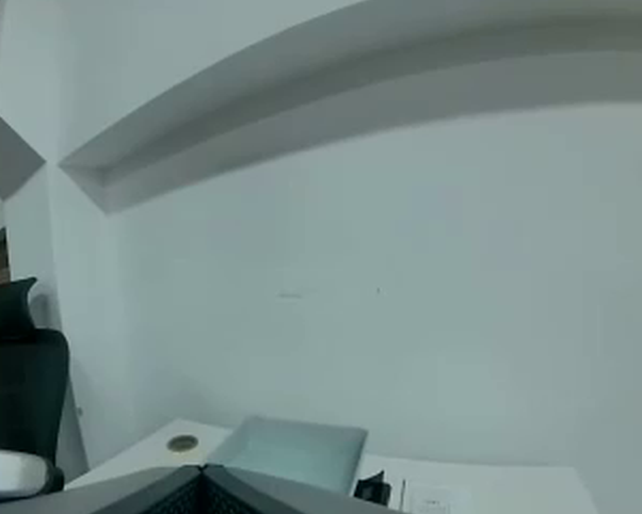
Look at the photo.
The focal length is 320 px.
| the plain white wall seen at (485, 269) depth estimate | 56 cm. |
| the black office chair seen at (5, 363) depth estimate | 54 cm. |
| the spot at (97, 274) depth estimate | 79 cm. |
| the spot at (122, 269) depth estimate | 83 cm. |
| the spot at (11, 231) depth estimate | 77 cm. |
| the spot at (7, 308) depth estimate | 54 cm. |
